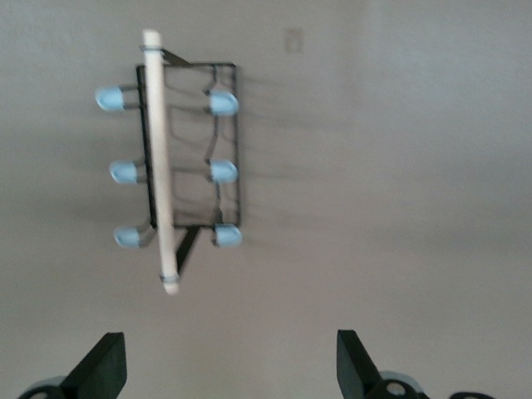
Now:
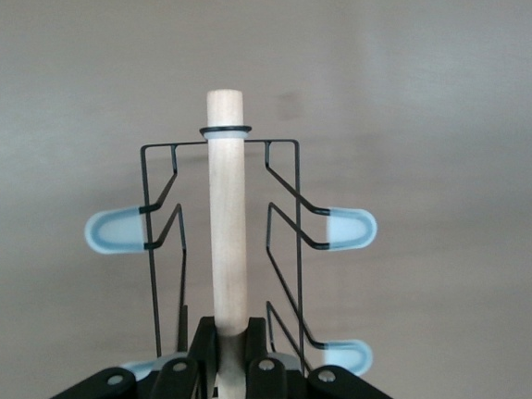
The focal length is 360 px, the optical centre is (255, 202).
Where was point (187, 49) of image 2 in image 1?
out of view
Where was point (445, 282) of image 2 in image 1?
[387, 222]
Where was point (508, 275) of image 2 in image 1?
[437, 226]
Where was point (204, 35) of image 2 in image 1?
out of view
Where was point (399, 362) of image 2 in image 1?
[335, 280]
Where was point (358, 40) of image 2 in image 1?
out of view
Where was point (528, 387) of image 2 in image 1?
[429, 318]
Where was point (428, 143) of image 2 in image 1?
[402, 101]
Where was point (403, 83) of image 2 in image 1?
[394, 44]
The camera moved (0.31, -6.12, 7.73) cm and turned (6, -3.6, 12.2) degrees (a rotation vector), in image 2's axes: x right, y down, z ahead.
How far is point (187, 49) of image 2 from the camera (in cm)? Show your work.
Same point in image 1: out of view, so can't triangulate
Depth by eye ≈ 39.6 cm
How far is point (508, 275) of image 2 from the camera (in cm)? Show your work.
Same point in image 1: (437, 226)
Lens distortion: small
With the camera's turn undone = (437, 226) rotated by (-6, 3.6, -12.2) degrees = (473, 222)
Disparity in y = 222 − 275 = -53 px
Pixels from centre = 222 − 202 = 20 px
Depth = (focal length × move down − pixels from centre × move ahead) ÷ disparity = (360 × (-6.12) − 20 × 7.73) ÷ (-53) = (-2203.2 − 154.6) ÷ (-53) = -2357.8 ÷ (-53) = 44.5 cm
